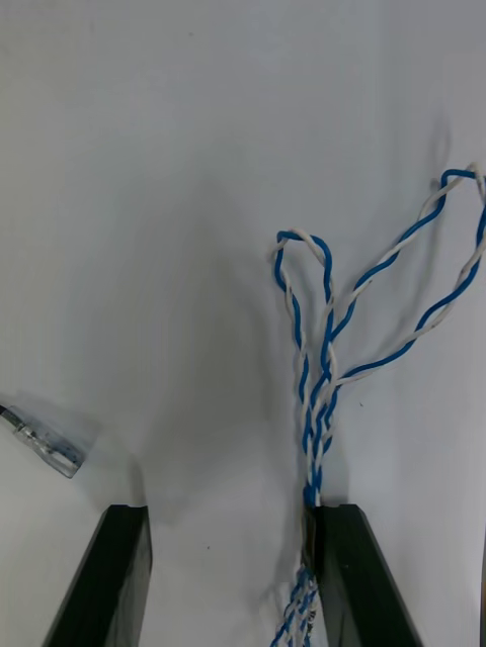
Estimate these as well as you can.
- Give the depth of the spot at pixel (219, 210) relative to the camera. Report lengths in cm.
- Estimated at 7.9 cm.
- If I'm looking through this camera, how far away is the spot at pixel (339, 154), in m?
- About 0.075 m.
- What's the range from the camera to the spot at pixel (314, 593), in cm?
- The camera is 11.3 cm from the spot at pixel (314, 593).
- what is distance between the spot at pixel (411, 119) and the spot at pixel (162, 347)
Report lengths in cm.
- Estimated: 6.7 cm.
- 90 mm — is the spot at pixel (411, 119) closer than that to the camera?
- yes
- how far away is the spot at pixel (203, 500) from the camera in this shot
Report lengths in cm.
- Roughly 10.5 cm.
